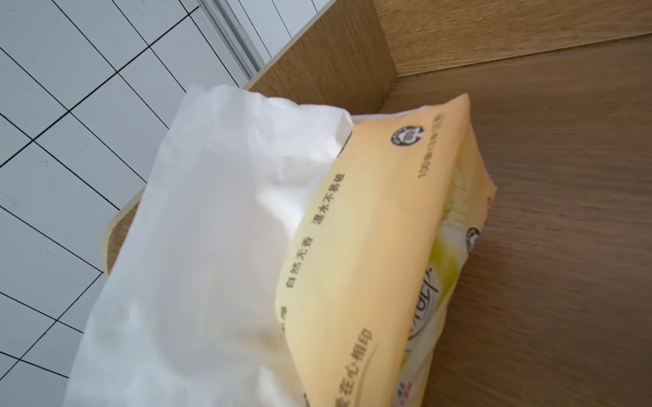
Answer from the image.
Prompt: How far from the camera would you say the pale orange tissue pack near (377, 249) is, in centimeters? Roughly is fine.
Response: 9 cm

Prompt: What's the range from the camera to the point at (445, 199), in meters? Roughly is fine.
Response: 0.10 m

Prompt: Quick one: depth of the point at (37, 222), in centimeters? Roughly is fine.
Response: 49 cm

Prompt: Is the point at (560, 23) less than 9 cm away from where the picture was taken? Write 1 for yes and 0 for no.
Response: 0

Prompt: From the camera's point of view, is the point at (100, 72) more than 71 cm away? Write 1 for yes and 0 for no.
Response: 0

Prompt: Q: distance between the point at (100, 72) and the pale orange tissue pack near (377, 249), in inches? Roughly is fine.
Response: 23 in

